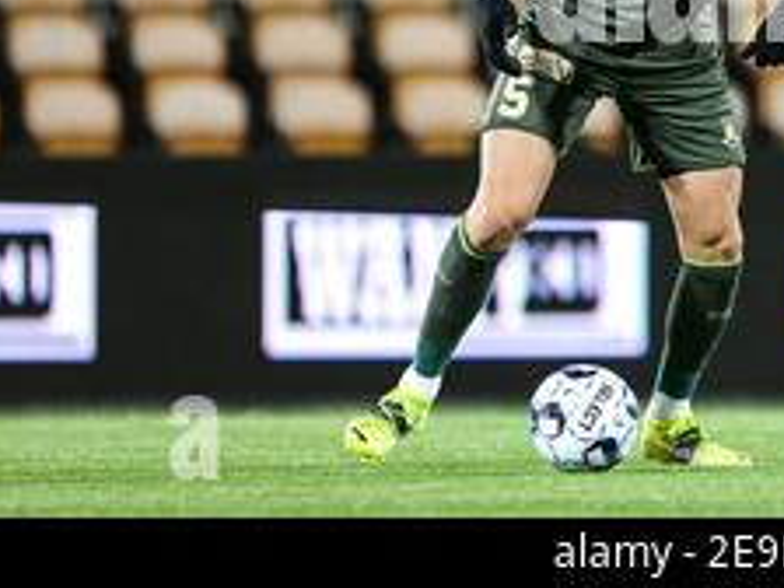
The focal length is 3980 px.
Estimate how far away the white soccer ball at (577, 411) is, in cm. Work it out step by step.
Edge pixels: (527, 416), (640, 416)
Real size ≈ 27.1 cm
Apparent size = 640 - 527 = 113 px
Distance = focal length × real size / apparent size = 3980 × 27.1 / 113 = 954.5 cm
